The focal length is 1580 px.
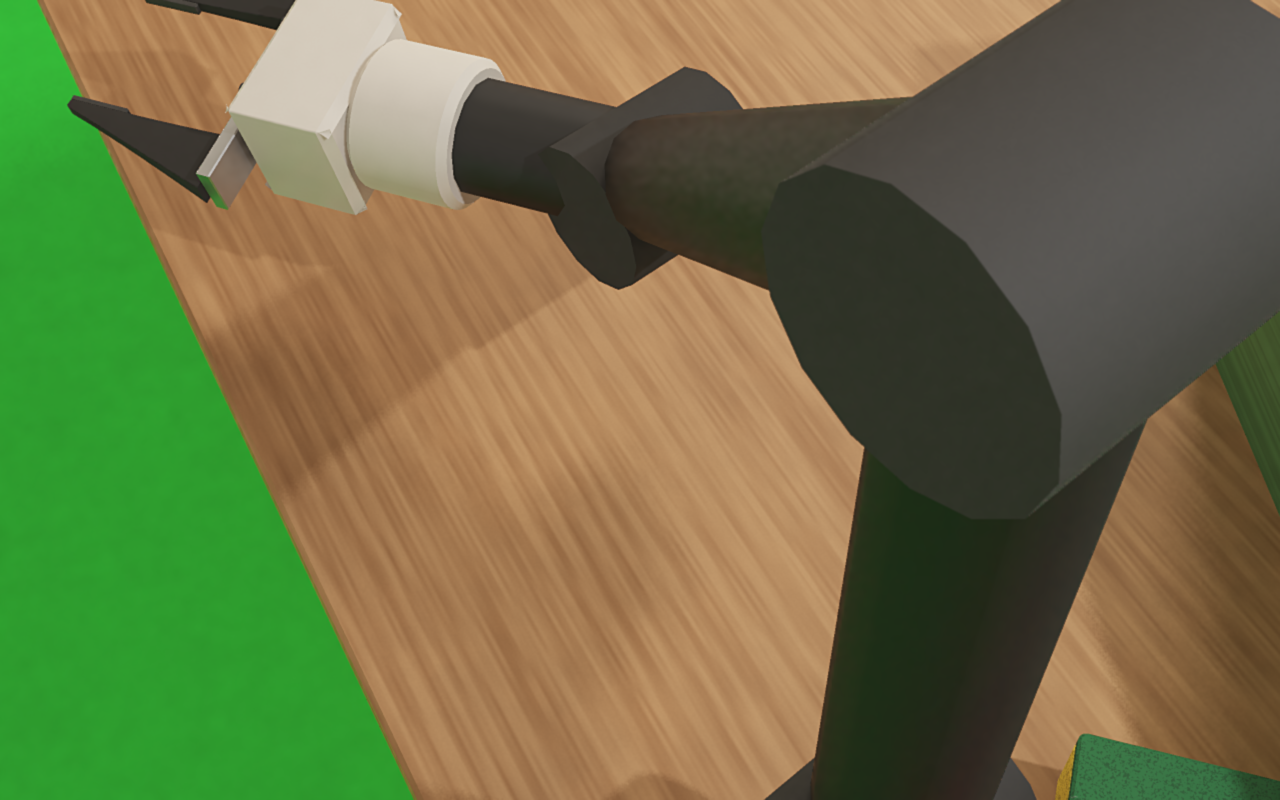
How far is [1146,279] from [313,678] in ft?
4.43

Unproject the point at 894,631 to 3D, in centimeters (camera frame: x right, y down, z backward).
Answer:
(4.8, 4.3, -29.6)

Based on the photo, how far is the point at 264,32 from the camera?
2.555 ft

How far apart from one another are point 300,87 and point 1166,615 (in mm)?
373

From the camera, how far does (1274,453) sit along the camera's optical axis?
60.1cm

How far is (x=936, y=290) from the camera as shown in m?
0.20

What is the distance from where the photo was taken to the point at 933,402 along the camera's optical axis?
221mm

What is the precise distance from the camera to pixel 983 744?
32.5 centimetres

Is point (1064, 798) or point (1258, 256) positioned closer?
point (1258, 256)

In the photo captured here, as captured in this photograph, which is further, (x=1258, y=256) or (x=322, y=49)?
(x=322, y=49)

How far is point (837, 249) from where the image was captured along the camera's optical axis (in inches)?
8.62

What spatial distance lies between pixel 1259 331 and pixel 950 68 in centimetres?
21.8

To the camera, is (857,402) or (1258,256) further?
(857,402)

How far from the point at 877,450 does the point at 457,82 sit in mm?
365

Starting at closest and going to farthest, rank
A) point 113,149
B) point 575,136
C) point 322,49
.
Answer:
point 575,136 → point 322,49 → point 113,149

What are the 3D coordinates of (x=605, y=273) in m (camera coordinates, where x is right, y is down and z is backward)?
(-0.013, -0.046, -0.573)

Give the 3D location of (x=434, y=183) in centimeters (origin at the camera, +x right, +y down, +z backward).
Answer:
(-7.5, -7.9, -57.8)

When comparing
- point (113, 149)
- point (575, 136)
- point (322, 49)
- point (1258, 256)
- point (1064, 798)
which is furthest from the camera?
point (113, 149)

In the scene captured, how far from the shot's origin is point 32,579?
5.059 ft

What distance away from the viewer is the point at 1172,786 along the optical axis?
50.1 cm

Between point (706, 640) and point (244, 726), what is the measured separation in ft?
3.19

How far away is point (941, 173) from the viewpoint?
0.20 m

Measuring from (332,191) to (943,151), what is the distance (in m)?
0.43
